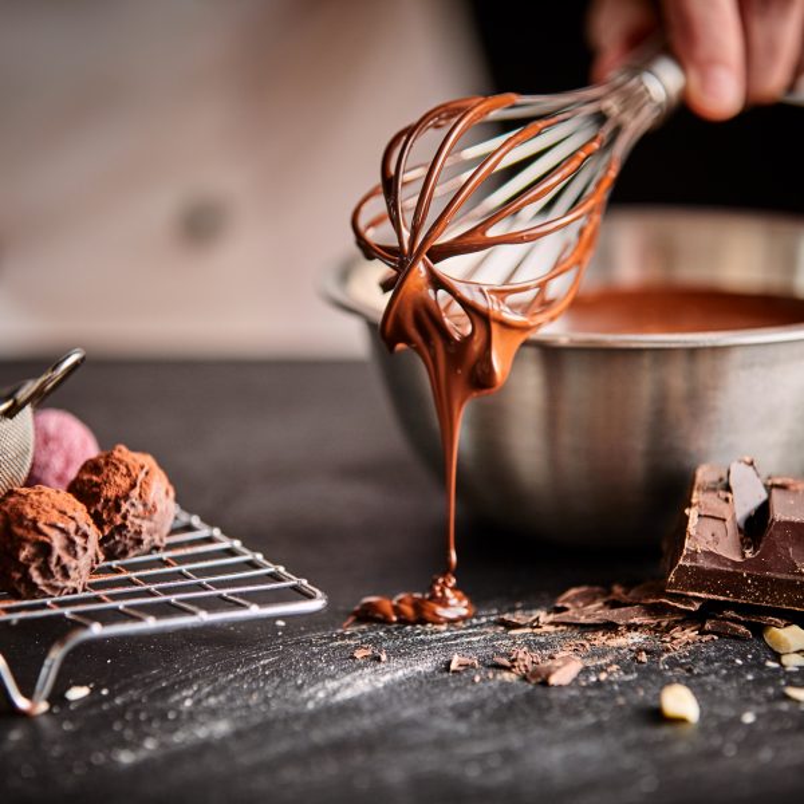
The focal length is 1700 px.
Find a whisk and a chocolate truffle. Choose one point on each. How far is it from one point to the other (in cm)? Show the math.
Whisk: pixel (508, 194), depth ≈ 51.7 cm
Chocolate truffle: pixel (126, 501), depth ≈ 48.3 cm
Gap in the image plane ≈ 14.4 cm
Depth gap = 51.7 - 48.3 = 3.4 cm
Straight-line distance = sqrt(gap in the image plane^2 + depth gap^2) = sqrt(14.4^2 + 3.4^2) = 14.8 cm
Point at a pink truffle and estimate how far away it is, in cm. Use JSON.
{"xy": [59, 448], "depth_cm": 52.3}
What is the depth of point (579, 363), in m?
0.51
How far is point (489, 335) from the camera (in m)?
0.47
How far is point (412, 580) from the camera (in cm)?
53.3
